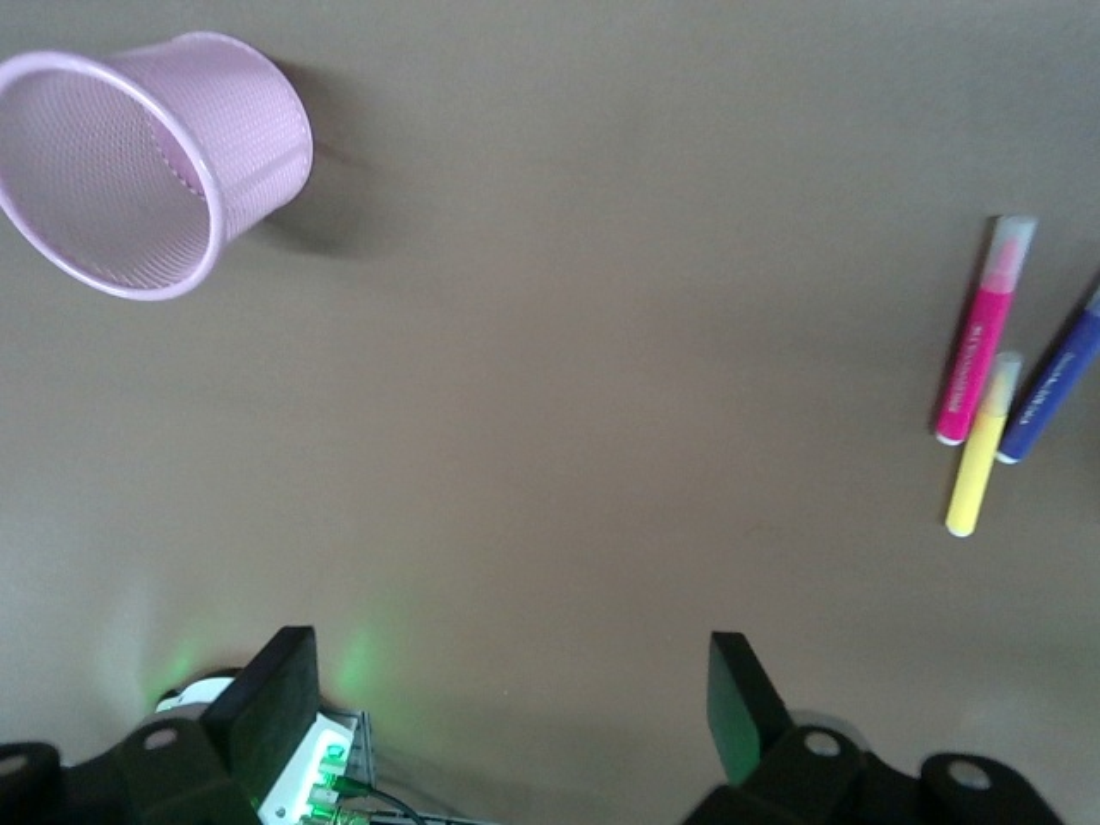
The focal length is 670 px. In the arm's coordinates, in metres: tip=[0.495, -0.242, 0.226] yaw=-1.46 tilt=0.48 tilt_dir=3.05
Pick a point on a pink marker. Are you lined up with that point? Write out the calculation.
Pink marker: at (1014, 231)
Where the gripper would land: (577, 306)
Error right in the picture ≈ 0.209 m
Error up in the picture ≈ 0.046 m
Picture right, in the arm's axes = (cos(yaw), sin(yaw)) = (cos(-1.46), sin(-1.46)) = (0.111, -0.994)
Picture up, in the arm's axes = (-sin(yaw), cos(yaw)) = (0.994, 0.111)
Move = error right × picture right + error up × picture up = 0.209 × (0.111, -0.994) + 0.046 × (0.994, 0.111) = (0.069, -0.203) m
Goal = tip + move = (0.495, -0.242) + (0.069, -0.203) = (0.564, -0.445) m
Distance to move = √(0.069² + (-0.203)²) = 0.214 m
Lined up (within 0.02 m)? 0.214 ≥ 0.02, so no
